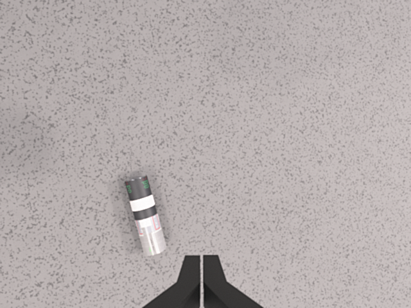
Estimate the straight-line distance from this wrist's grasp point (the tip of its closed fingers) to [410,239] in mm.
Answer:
349

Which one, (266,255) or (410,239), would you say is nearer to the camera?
(266,255)

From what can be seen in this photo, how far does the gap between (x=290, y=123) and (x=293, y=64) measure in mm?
66

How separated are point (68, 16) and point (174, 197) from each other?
195mm

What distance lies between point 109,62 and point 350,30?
0.28 m

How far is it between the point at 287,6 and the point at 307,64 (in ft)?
0.22

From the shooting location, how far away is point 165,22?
0.960 ft

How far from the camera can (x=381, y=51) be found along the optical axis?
35.6 cm

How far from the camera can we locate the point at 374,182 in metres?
0.35

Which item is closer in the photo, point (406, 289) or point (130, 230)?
point (130, 230)

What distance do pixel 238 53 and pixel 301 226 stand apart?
0.20 m

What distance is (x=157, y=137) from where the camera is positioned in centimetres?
28.8

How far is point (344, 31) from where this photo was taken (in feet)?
1.13

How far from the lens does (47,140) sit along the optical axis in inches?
10.40

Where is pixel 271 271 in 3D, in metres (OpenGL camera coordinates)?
(0.071, -0.126, -0.314)

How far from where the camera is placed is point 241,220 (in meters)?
0.31

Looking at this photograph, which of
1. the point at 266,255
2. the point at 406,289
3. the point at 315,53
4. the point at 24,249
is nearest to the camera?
the point at 24,249

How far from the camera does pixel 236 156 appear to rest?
308mm

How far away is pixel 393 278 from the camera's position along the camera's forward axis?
1.156 ft

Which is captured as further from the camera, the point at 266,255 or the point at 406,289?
the point at 406,289

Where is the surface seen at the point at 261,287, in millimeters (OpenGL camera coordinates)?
(59, -141, -311)

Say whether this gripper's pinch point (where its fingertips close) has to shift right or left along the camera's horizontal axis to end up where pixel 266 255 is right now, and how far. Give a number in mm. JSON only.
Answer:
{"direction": "right", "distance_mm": 66}

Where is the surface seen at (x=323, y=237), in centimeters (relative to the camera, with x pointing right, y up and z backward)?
(13.3, -9.3, -33.1)

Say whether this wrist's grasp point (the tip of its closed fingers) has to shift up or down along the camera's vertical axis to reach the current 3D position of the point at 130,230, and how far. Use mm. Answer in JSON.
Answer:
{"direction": "down", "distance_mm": 25}

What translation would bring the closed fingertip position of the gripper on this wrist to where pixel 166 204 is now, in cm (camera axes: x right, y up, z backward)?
(-3.7, -0.2, -16.4)

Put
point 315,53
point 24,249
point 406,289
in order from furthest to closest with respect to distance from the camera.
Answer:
1. point 406,289
2. point 315,53
3. point 24,249

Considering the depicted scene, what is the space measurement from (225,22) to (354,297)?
339 mm
